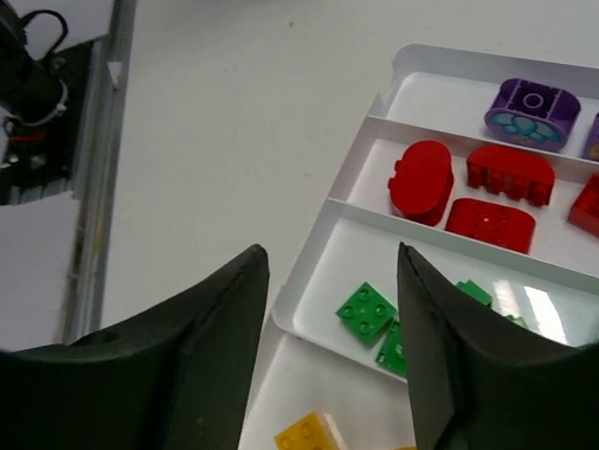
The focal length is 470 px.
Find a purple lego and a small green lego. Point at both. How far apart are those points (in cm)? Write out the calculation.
Purple lego: pixel (532, 114), depth: about 34.1 cm
Small green lego: pixel (390, 358), depth: about 31.3 cm
Gap in the image plane: about 20.1 cm
Depth gap = 34.1 - 31.3 = 2.8 cm
Total distance = sqrt(gap in the image plane^2 + depth gap^2) = sqrt(20.1^2 + 2.8^2) = 20.3 cm
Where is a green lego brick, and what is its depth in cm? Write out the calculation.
Position in the image: (366, 313)
Edge pixels: (350, 297), (383, 329)
Apparent span = sqrt((383 - 350)^2 + (329 - 297)^2) = 46 px
Actual span: about 3.3 cm
Depth = focal length * actual span / apparent span = 470 * 3.3 / 46 = 33.7 cm
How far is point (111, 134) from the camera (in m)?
0.513
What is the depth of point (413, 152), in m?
0.357
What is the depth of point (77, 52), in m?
0.586
